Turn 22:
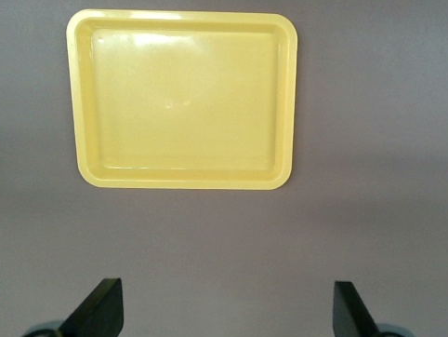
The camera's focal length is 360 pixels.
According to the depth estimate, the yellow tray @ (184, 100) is 57.2 cm from the camera.
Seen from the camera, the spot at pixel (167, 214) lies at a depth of 62.1 cm.
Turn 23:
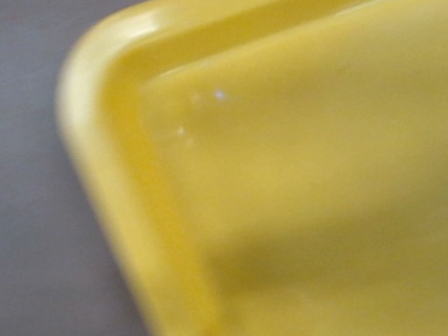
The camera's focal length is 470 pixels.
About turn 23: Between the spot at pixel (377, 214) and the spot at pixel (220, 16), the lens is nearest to the spot at pixel (220, 16).
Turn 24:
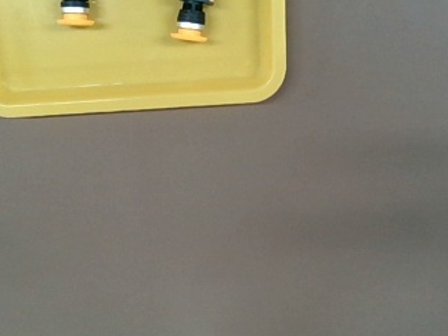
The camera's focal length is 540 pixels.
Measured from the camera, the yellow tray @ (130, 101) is 57.8 cm away.
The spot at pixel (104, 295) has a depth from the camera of 66.1 cm.
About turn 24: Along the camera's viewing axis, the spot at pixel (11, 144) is 60.5 cm out.
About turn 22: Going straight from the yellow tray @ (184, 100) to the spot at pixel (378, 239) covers 40.7 cm.
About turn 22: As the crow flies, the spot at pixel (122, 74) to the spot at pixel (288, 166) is 29.7 cm.
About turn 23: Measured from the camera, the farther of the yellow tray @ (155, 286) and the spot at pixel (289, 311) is the spot at pixel (289, 311).
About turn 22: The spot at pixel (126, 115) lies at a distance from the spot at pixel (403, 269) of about 54.5 cm.
